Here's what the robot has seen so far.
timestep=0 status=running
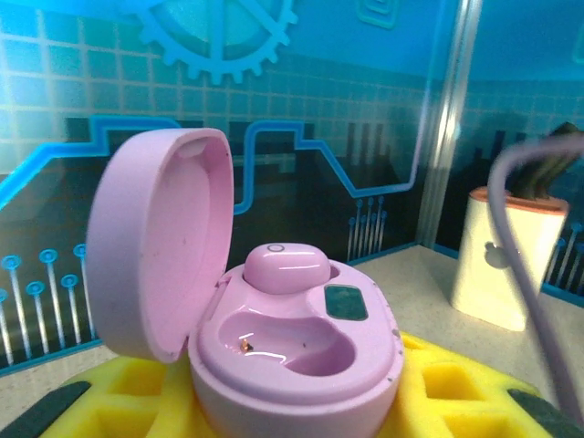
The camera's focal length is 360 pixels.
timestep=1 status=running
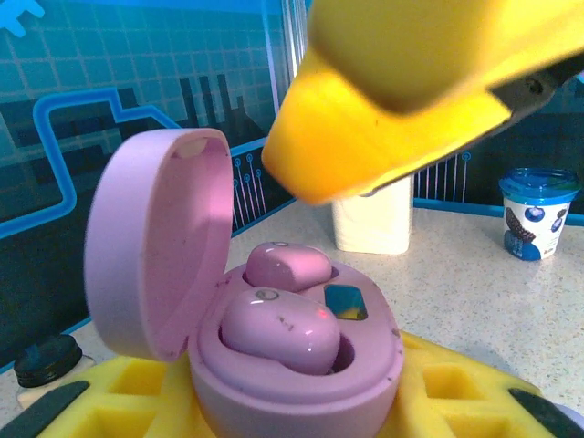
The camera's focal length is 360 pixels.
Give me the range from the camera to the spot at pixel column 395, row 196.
~51.6 centimetres

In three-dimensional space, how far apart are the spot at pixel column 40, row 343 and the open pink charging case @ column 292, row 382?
~31.8 centimetres

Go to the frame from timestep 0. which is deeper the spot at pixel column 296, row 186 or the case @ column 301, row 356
the spot at pixel column 296, row 186

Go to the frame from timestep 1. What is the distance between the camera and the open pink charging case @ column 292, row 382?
~5.0 centimetres

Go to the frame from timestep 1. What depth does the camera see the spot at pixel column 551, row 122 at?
~59.4 centimetres

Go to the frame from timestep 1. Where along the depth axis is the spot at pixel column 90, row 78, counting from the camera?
~48.9 centimetres

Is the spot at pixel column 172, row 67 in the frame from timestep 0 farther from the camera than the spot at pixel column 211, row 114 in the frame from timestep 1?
no

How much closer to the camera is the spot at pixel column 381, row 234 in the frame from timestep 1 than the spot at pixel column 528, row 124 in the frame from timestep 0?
20.2 centimetres

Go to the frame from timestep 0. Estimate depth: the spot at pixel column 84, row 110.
~42.4 centimetres

